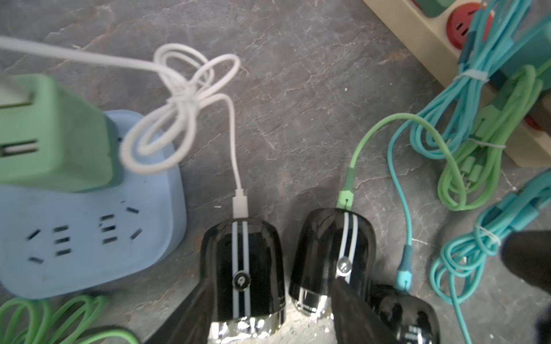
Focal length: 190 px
[request] If I want to set a napkin beside the green adapter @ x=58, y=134 on the side away from the black electric shaver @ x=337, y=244, which side of the green adapter is that in the image, right or left?
[reply] Left.
[request] If someone meant to list the green adapter and the black electric shaver from right to left but mistakenly went left to right, which would they name first, the green adapter or the black electric shaver?
[reply] The green adapter.
[request] If a depth cutoff kept only the closer of the green adapter and the black electric shaver, would the green adapter be kept?
[reply] Yes.
[request] In a depth visualization where nearer surfaces are drawn brighter, which would appear brighter, the black electric shaver or the green adapter?
[reply] The green adapter.
[request] In standard image coordinates, where y grows downward, which of the black electric shaver or the green adapter has the larger y value?
[reply] The black electric shaver.
